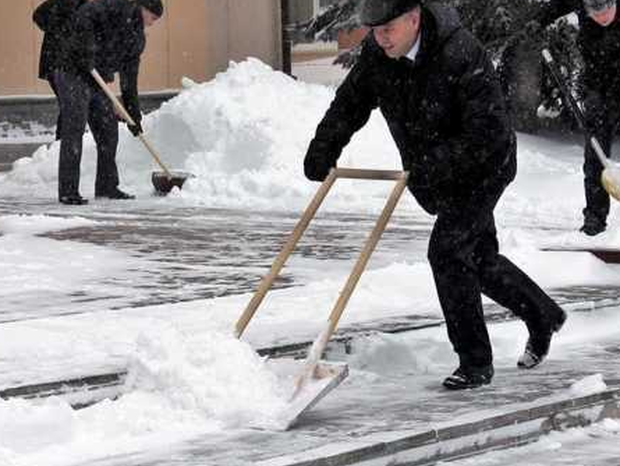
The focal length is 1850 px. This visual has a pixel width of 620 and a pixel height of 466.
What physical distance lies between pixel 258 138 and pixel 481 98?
835cm

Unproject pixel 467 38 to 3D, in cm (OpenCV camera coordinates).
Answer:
(57, -71, 676)

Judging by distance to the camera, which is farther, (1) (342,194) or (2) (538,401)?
(1) (342,194)

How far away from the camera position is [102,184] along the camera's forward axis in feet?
46.3

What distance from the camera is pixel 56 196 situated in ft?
47.6

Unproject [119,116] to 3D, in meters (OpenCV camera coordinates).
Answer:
(-1.43, -0.87, 13.86)

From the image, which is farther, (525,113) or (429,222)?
(525,113)

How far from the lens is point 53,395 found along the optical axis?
6481 millimetres

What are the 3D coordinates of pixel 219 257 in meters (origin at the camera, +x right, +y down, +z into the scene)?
(-0.51, 0.14, 10.41)

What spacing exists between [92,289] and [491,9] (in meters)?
9.56

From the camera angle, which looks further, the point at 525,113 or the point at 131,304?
the point at 525,113

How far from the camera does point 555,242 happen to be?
1047 cm

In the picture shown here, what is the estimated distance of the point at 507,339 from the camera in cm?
805

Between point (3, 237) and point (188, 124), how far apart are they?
479 cm

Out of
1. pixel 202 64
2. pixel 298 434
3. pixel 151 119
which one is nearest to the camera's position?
pixel 298 434

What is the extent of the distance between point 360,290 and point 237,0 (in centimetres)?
1881

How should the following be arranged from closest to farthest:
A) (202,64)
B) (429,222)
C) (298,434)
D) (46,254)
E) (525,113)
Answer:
(298,434) < (46,254) < (429,222) < (525,113) < (202,64)

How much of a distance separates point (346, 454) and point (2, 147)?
17.1 m

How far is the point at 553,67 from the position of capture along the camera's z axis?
1099cm

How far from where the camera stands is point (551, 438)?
254 inches

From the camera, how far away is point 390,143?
15222 millimetres

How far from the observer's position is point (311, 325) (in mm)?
7939

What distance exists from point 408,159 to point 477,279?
556mm
